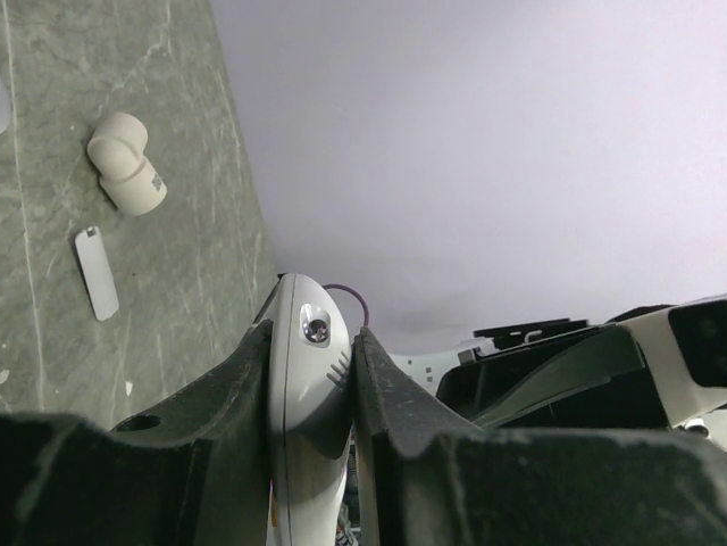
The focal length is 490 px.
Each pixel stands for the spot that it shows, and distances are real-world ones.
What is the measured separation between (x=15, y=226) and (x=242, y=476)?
25.2 cm

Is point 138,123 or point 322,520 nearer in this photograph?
point 322,520

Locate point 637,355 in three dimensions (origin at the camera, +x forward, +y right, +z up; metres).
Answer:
(0.245, 0.134, -0.040)

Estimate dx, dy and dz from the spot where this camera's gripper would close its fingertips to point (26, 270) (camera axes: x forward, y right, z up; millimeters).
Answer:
(112, -173, 20)

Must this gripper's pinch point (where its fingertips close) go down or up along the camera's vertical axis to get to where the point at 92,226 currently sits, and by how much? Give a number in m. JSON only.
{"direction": "up", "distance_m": 0.049}

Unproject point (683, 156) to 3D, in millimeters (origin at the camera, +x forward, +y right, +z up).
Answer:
(736, 467, 170)

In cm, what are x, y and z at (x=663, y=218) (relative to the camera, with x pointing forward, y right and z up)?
(77.6, 46.3, 8.3)

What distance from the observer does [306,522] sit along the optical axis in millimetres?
110

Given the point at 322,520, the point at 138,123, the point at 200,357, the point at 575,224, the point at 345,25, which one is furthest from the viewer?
the point at 575,224

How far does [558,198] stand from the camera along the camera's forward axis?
0.76 metres

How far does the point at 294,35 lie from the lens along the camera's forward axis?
67.5 cm

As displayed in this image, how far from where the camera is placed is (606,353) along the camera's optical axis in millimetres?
245

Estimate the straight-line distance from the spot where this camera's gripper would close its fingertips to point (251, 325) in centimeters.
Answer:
47.7

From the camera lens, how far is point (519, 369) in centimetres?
26.8

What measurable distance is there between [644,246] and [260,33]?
666 mm

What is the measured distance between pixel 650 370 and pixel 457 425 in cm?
21.5

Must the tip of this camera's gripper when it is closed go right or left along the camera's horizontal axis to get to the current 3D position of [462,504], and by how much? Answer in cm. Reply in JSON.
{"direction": "right", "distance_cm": 2.1}

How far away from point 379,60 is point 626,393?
0.57 meters

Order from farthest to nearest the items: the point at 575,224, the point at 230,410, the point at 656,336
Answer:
the point at 575,224, the point at 656,336, the point at 230,410

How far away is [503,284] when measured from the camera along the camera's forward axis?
0.81m

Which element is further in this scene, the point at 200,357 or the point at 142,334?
the point at 200,357

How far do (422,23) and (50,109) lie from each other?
0.51 m

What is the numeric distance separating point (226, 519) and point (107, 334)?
29.6cm

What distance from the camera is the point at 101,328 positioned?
317mm

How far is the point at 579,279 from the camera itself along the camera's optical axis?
0.81m

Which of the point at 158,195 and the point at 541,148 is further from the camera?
the point at 541,148

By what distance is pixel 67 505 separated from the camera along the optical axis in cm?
3.5
